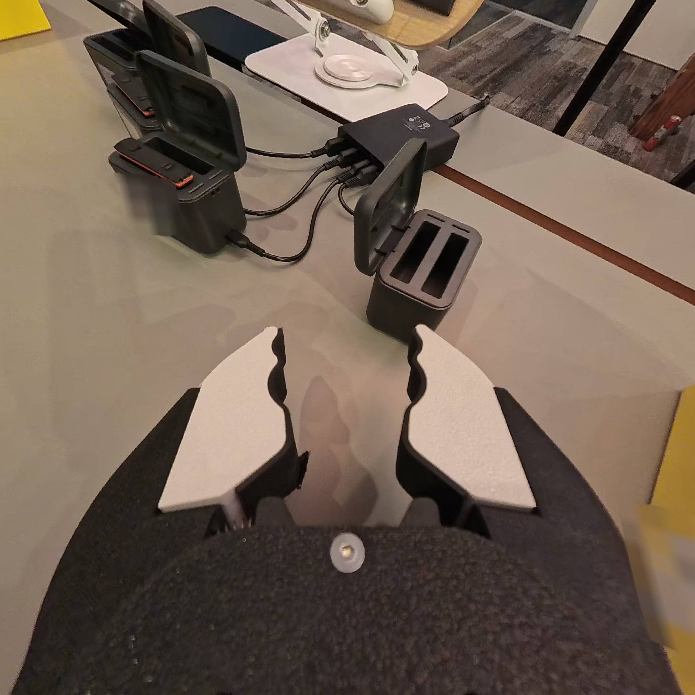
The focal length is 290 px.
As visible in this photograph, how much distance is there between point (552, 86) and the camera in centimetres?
199.8

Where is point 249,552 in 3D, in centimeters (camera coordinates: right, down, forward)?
(-1.6, 3.5, 4.9)

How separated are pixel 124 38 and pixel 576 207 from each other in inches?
18.19

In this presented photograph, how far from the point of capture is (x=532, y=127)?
356 millimetres

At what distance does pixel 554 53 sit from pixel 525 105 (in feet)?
3.349

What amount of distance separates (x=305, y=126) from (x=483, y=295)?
26.6 cm

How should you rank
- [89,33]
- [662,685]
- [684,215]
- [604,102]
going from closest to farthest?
1. [662,685]
2. [684,215]
3. [89,33]
4. [604,102]

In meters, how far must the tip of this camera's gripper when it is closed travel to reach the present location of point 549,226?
0.256

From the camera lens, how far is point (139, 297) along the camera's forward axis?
0.671 feet

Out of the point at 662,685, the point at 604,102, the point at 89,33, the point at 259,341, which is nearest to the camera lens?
the point at 662,685

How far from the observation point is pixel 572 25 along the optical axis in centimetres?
247.7

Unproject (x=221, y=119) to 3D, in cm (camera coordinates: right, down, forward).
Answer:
(-8.0, -14.5, 18.6)

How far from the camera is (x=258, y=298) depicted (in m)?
0.212

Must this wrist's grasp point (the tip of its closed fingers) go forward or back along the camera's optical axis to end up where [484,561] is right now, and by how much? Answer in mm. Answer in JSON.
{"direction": "back", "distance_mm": 96}

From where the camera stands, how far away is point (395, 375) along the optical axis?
19.4 cm

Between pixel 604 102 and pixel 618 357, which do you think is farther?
pixel 604 102

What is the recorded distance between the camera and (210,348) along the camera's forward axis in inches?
7.55

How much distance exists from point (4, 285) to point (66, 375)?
0.090 metres

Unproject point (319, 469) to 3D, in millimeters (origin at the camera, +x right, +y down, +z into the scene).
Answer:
(-16, 69, 164)

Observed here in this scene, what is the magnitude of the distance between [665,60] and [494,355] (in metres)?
3.958

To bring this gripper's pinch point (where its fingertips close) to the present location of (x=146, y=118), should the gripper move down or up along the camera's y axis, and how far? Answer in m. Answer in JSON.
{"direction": "up", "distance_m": 0.161}

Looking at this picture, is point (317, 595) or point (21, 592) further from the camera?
point (21, 592)

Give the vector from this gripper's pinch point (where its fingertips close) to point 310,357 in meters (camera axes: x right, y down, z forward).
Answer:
(-0.025, 0.015, 0.051)

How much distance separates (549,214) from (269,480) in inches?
13.55

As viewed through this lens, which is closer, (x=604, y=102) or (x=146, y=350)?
(x=146, y=350)

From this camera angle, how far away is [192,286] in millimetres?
212

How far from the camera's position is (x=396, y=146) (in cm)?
26.8
